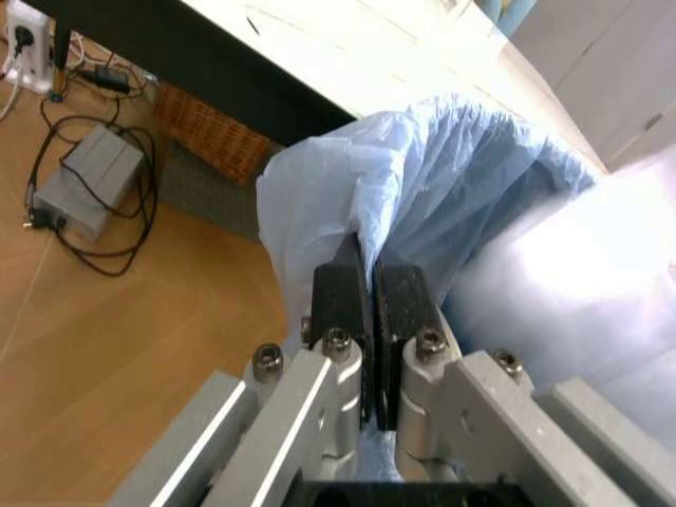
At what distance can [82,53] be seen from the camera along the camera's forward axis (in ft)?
3.447

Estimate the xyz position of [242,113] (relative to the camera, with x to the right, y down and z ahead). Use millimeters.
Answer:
(-53, -62, 200)

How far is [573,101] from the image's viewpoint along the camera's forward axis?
1.447m

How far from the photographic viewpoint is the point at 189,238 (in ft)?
3.272

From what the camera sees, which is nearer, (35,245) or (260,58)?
(260,58)

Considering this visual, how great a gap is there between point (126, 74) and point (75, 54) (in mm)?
132

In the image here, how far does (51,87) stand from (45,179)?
238 millimetres

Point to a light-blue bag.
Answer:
(465, 168)

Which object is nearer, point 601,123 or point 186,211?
point 186,211

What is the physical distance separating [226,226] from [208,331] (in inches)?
10.95

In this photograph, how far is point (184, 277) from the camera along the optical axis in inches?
36.76

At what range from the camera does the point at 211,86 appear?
18.7cm

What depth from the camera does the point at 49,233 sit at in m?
0.793

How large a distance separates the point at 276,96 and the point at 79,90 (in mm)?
1119

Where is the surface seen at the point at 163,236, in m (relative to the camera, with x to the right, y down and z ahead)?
(-0.475, -0.037, 0.952)

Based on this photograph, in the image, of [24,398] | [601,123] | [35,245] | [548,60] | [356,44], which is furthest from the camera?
[548,60]

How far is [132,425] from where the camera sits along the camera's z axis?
72.1 centimetres

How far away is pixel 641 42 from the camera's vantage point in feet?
4.175
